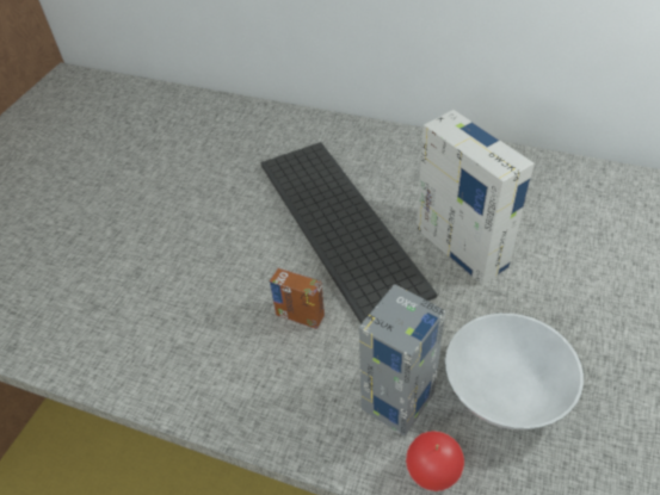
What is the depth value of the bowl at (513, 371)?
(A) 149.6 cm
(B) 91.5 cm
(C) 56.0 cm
(B)
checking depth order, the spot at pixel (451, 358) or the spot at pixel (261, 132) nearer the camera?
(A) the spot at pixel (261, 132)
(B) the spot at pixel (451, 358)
(B)
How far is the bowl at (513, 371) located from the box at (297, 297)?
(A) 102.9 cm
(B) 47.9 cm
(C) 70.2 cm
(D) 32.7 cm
(D)
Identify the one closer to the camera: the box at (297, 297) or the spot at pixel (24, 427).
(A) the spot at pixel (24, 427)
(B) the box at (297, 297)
(B)
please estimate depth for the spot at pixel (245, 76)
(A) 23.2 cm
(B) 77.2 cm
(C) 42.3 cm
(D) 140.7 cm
(D)
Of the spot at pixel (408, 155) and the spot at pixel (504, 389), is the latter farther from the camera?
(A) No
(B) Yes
(A)
